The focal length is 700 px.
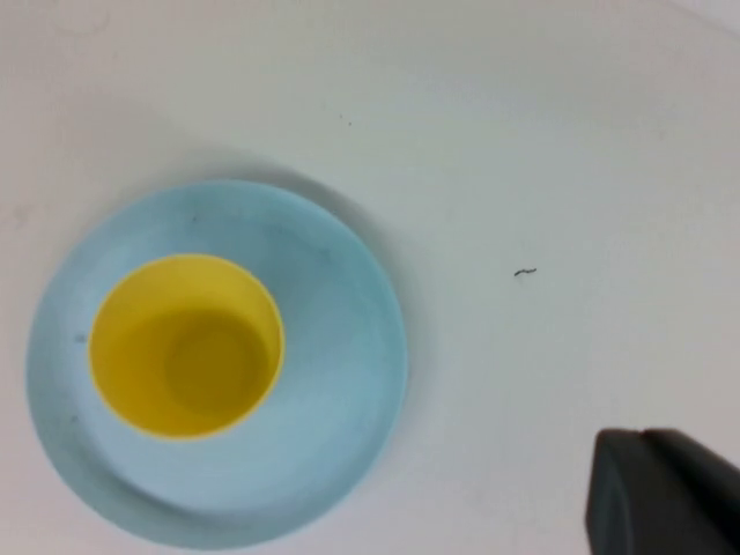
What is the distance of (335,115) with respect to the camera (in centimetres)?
40.6

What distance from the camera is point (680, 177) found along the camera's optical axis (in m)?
0.419

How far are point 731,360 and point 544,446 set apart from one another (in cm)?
12.2

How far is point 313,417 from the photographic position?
373 millimetres

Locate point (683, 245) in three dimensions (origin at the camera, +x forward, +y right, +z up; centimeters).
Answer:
(41.2, 18.9, 2.3)

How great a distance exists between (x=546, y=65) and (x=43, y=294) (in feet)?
1.027

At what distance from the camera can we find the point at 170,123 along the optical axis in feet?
1.299

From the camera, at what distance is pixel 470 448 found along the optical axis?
379 millimetres

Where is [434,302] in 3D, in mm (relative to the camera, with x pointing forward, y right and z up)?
(391, 41, -10)

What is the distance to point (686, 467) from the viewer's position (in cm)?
9.7

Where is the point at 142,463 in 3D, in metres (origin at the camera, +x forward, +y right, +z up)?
(0.361, -0.112, -0.091)

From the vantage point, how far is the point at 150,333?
0.346 meters

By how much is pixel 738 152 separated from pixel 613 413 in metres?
0.178

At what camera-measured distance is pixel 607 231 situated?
40.9 cm

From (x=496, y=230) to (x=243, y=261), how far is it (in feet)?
0.476

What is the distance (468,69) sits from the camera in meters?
0.418

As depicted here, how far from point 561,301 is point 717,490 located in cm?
31.5

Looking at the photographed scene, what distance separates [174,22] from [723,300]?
0.356 meters
